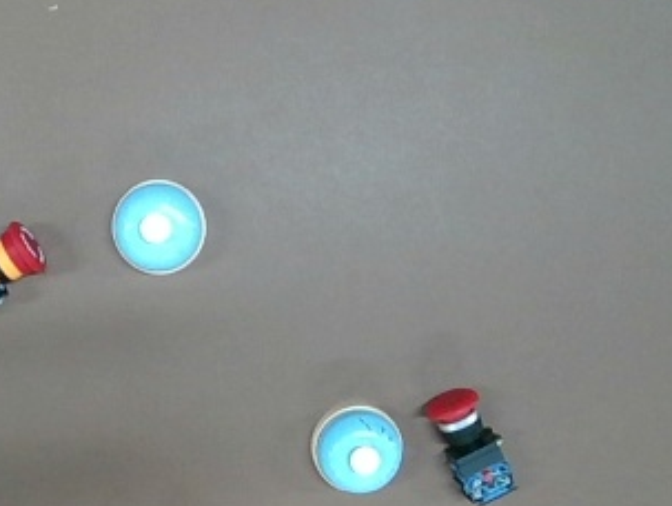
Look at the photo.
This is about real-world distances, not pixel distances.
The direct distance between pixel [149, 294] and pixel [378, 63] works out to 22.1cm.
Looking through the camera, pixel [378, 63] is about 61.0cm away.
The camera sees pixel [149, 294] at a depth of 59.1cm.
